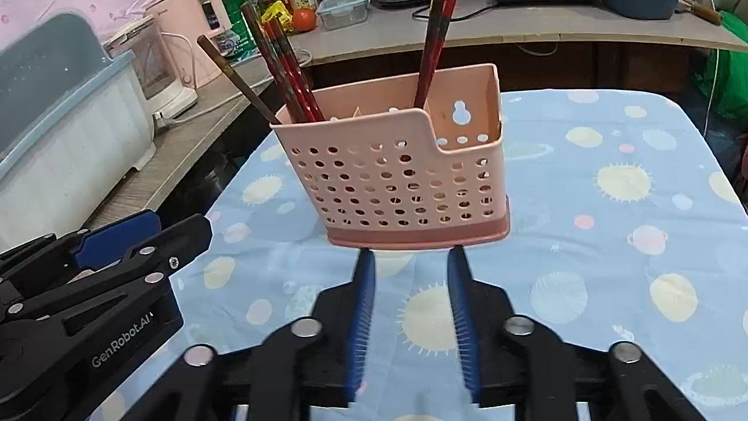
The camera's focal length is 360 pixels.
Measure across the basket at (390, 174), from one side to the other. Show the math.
True span ≈ 16.0 cm
Edge pixels: (382, 78), (404, 249)
Span in pixels = √((404 − 382)² + (249 − 78)²) = 172 px
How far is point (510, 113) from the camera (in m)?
0.485
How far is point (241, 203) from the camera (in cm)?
45.6
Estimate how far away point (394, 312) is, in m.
0.287
